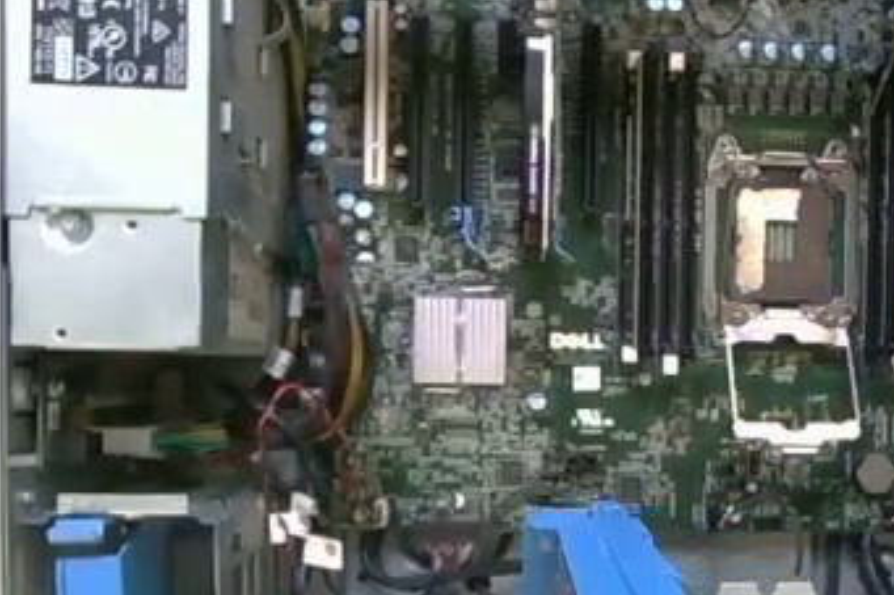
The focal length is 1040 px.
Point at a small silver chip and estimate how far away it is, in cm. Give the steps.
Position in the image: (460, 349)
Opposite edges: (415, 338), (507, 341)
Size in the image = sqrt((507 - 415)^2 + (341 - 338)^2) = 92 px
Actual size ≈ 4.4 cm
Distance from the camera = focal length * actual size / size in the image = 1040 * 4.4 / 92 = 49.7 cm
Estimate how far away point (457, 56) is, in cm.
49.7
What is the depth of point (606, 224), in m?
0.51
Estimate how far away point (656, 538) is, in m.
0.53
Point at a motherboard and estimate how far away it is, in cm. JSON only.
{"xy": [646, 276], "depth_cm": 50.6}
